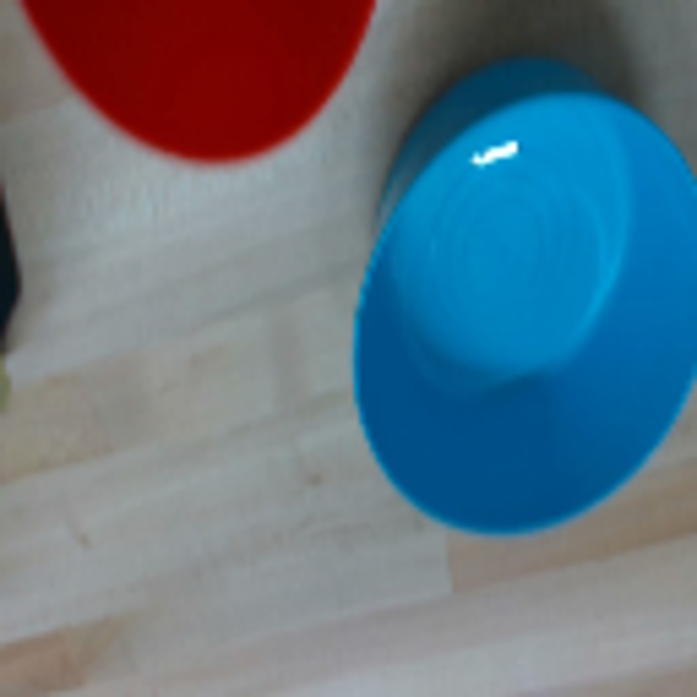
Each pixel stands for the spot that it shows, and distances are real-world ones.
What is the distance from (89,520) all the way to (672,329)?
235 mm

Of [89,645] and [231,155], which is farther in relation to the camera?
[89,645]

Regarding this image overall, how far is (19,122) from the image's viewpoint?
212 millimetres

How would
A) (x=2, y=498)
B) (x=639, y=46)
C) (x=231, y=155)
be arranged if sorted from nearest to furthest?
(x=231, y=155)
(x=639, y=46)
(x=2, y=498)

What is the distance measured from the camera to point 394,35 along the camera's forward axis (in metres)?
0.202

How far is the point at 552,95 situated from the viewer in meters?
0.171

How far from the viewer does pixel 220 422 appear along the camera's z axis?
0.269 metres

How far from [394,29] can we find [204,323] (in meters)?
0.104

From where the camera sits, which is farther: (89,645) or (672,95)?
(89,645)

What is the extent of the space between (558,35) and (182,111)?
11.7 cm

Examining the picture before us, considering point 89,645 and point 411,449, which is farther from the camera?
point 89,645

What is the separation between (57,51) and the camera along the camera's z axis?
0.140 meters

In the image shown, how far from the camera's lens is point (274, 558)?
30.6cm

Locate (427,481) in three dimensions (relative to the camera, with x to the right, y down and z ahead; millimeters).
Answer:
(27, 35, 235)

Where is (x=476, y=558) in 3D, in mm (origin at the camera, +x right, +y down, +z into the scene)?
(59, 73, 313)

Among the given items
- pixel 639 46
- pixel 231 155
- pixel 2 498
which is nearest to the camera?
pixel 231 155

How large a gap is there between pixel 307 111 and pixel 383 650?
0.821 feet

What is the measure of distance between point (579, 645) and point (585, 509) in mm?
135

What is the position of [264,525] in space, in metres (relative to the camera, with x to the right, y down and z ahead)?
(-0.038, 0.059, 0.297)

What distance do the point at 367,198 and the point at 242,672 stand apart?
0.682 ft

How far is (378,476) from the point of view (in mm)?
287

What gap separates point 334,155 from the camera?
0.219m

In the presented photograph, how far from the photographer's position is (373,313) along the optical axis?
22.1 centimetres
